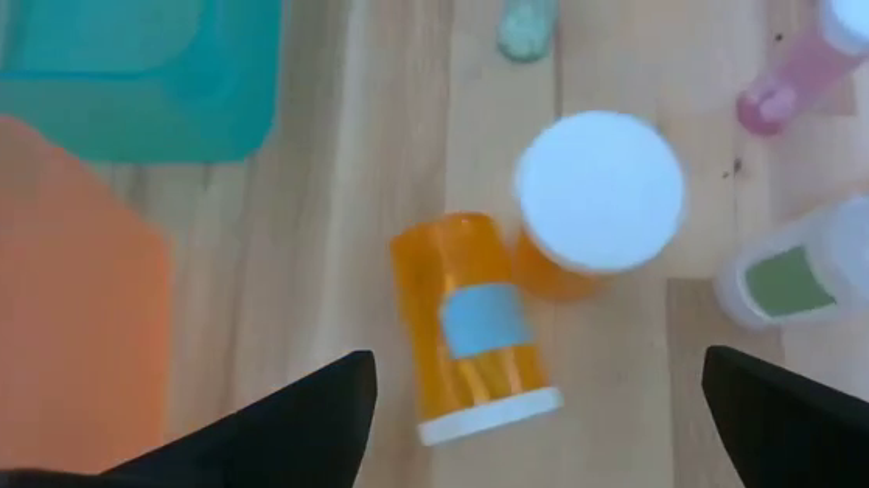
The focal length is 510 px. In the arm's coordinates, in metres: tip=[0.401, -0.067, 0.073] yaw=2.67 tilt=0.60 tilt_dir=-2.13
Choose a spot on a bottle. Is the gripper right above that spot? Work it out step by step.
Bottle: pixel (844, 263)
Going straight down, the gripper lands at: (518, 381)
Gap right in the picture ≈ 0.089 m
Gap up in the picture ≈ 0.031 m
Picture right, in the arm's axes = (cos(yaw), sin(yaw)) = (cos(2.67), sin(2.67)) = (-0.891, 0.454)
Picture up, in the arm's axes = (-sin(yaw), cos(yaw)) = (-0.454, -0.891)
Move = gap right × picture right + gap up × picture up = 0.089 × (-0.891, 0.454) + 0.031 × (-0.454, -0.891) = (-0.093, 0.013) m
Target = tip + move = (0.401, -0.067) + (-0.093, 0.013) = (0.308, -0.054) m
Distance to move = √((-0.093)² + 0.013²) = 0.094 m
Lined up (within 0.02 m)? 0.094 ≥ 0.02, so no
